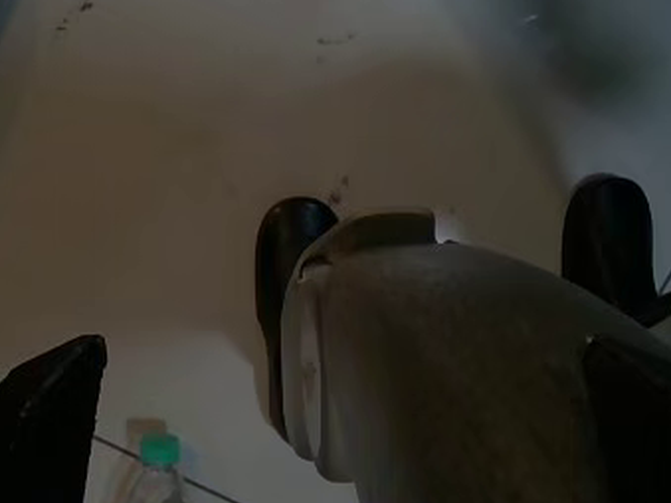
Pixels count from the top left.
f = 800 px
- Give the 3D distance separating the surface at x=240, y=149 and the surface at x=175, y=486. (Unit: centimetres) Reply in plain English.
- Close to 26.0 centimetres.
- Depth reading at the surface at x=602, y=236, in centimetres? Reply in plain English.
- 60.1 centimetres or so.
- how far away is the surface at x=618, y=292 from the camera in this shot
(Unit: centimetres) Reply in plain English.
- Maybe 59.9 centimetres.
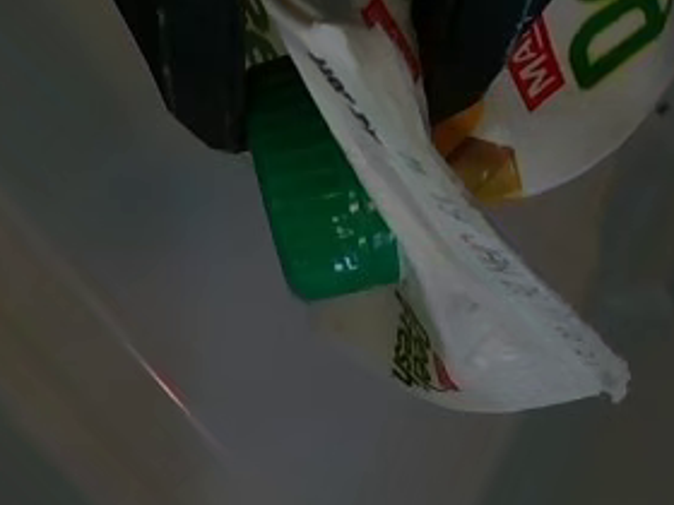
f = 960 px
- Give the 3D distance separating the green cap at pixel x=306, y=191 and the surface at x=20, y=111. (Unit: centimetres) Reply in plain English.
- Close to 12.3 centimetres.
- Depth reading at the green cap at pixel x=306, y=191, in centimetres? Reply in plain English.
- 9.5 centimetres or so.
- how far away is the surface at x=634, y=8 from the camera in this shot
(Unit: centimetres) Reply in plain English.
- Maybe 10.6 centimetres.
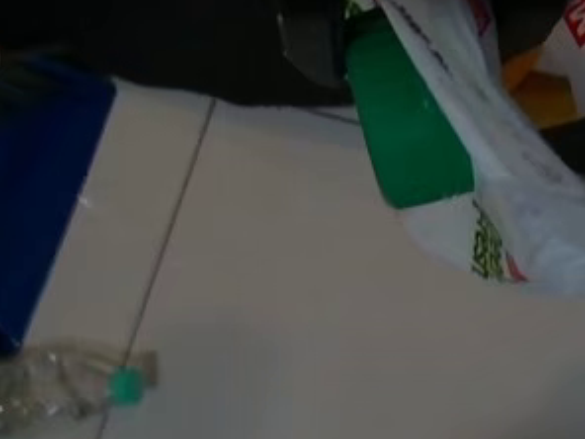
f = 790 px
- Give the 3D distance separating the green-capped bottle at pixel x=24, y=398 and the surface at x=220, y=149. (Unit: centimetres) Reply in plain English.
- Close to 25.9 centimetres.
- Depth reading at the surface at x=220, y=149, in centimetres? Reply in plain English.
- 69.6 centimetres or so.
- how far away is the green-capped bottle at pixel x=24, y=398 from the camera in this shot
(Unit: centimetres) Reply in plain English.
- Maybe 66.4 centimetres.
